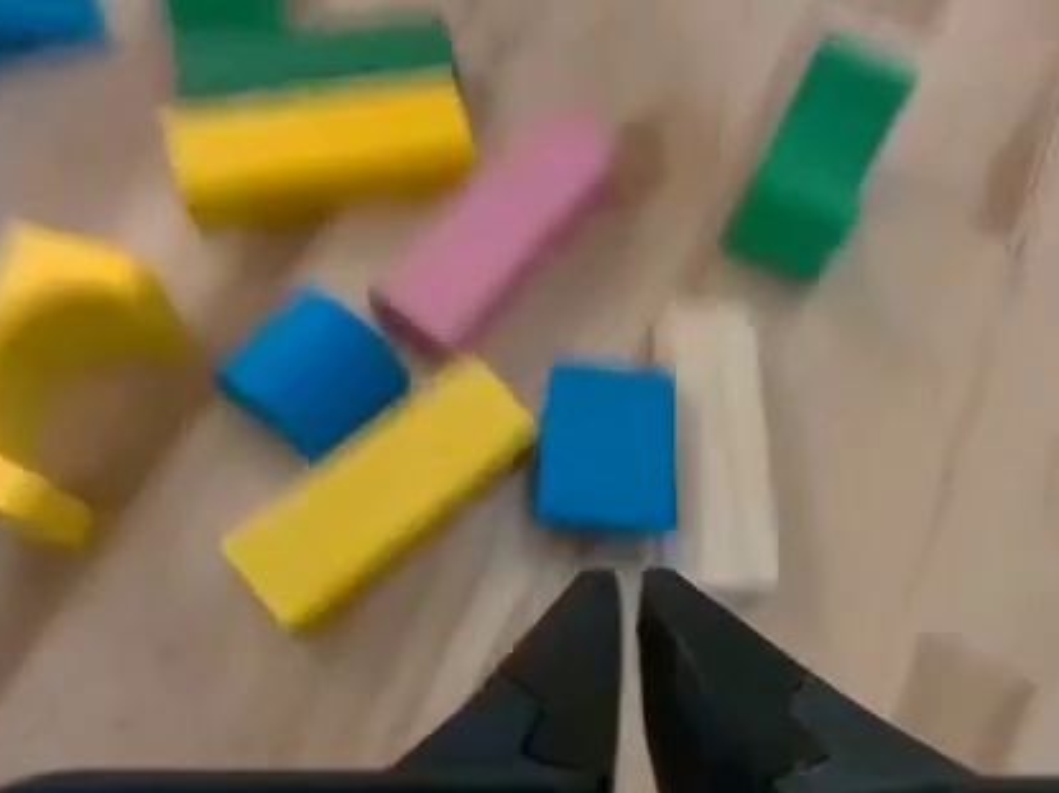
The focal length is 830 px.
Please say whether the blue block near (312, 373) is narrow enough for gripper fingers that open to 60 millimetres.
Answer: yes
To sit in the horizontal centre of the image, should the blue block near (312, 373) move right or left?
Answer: right
